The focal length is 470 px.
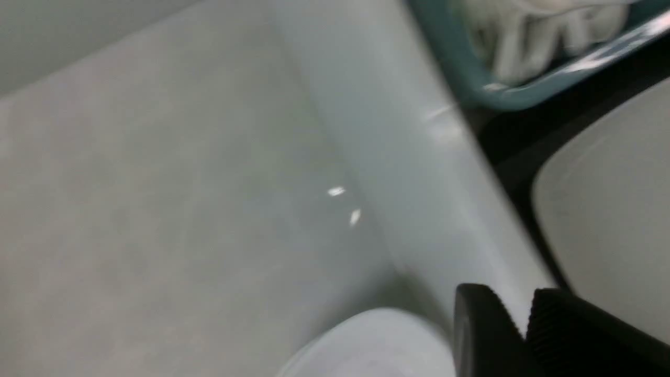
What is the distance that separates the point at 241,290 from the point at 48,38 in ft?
0.80

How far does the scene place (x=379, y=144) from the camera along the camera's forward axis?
295mm

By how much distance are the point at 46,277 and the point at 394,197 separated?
26.1 centimetres

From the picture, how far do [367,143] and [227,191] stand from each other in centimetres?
12.2

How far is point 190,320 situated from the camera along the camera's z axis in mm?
346

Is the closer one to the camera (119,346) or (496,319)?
(496,319)

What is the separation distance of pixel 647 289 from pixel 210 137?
358 mm

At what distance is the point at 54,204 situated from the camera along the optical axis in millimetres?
362

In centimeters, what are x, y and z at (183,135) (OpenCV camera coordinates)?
(-12.2, -4.7, 37.6)

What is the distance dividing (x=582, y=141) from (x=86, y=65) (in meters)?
0.41

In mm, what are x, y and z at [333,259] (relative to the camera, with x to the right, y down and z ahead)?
(-2, 50, 359)

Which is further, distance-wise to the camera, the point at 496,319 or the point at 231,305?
the point at 231,305

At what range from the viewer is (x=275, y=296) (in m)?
0.35

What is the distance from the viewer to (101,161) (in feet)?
1.21

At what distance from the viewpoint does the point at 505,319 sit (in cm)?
9.7

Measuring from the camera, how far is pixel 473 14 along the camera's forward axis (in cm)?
35.5

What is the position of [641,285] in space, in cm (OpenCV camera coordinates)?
(23.2, 6.9, 36.2)

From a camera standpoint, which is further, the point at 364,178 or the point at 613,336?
the point at 364,178

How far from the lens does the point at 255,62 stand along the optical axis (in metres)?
0.39

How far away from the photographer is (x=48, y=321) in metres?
0.34

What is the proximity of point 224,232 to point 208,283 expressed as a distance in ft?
0.13
